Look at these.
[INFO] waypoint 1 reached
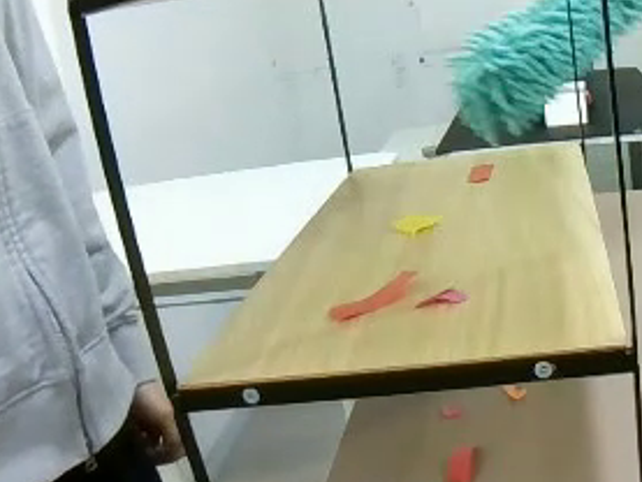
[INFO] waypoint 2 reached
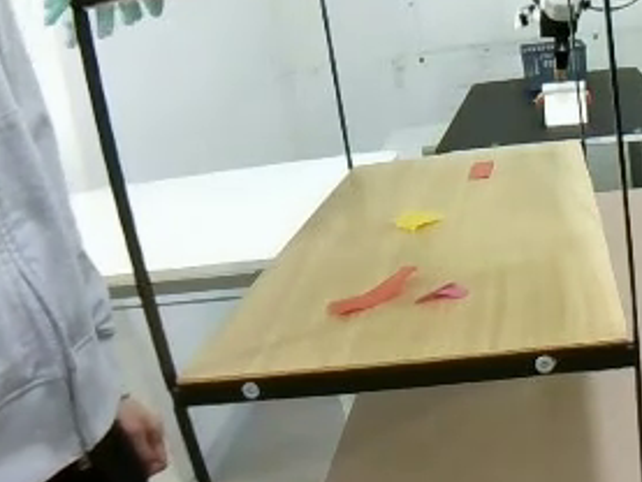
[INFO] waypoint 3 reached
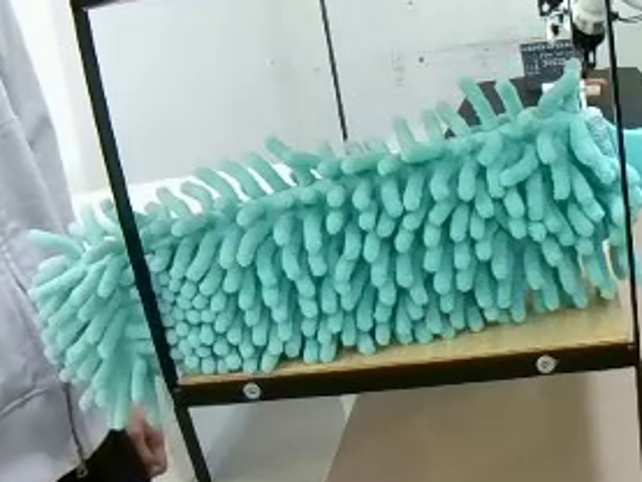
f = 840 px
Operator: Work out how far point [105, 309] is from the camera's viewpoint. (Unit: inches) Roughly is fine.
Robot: 15
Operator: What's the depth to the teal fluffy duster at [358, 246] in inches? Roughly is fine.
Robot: 14
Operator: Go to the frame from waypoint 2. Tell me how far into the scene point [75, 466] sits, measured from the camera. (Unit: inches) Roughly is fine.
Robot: 26
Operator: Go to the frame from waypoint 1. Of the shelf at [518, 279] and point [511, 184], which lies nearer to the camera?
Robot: shelf at [518, 279]
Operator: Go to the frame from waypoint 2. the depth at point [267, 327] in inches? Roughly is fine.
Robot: 16
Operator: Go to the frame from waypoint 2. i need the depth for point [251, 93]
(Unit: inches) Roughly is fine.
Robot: 127
